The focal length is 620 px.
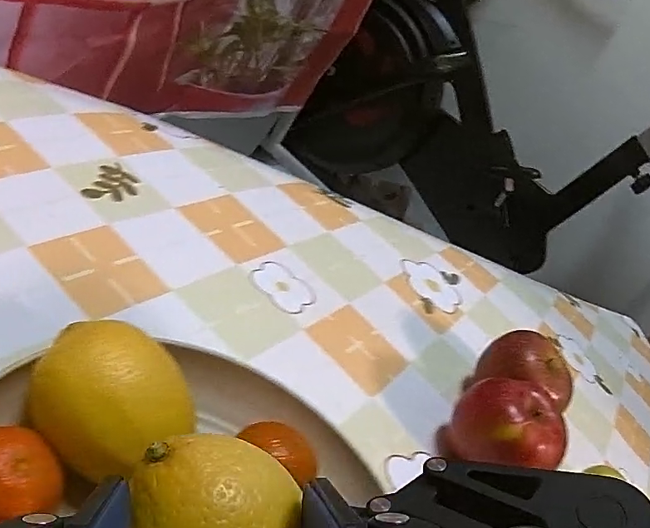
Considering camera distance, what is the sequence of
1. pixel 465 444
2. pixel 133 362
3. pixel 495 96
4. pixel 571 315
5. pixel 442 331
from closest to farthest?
pixel 133 362 → pixel 465 444 → pixel 442 331 → pixel 571 315 → pixel 495 96

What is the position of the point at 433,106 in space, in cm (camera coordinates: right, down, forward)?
(25.3, -35.7, 137.3)

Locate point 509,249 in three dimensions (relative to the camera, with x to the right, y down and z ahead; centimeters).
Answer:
(41.8, -4.1, 136.8)

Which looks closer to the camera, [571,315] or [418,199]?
[571,315]

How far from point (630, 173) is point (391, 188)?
625 millimetres

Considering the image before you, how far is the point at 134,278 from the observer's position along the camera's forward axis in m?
0.307

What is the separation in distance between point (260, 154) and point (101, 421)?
1.290m

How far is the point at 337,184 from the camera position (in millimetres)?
1568

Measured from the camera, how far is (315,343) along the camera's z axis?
34.8cm

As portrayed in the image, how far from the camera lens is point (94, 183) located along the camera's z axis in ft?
1.145

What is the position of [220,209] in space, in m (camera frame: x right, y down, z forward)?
(-0.066, -0.035, 0.396)

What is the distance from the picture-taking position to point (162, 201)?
1.218 ft

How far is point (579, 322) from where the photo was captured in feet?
2.014

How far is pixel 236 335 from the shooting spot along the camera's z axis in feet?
1.041

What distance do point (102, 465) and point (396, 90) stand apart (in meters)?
1.312

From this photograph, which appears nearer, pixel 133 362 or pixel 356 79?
pixel 133 362

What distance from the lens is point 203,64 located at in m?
1.041

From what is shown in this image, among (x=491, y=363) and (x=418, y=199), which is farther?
(x=418, y=199)

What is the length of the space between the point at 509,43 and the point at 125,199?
1.402 meters

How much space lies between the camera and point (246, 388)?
26.2 cm

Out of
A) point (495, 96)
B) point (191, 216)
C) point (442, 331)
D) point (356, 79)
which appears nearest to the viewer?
point (191, 216)

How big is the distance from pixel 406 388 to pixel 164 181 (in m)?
0.198

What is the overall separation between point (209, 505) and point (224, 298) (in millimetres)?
200
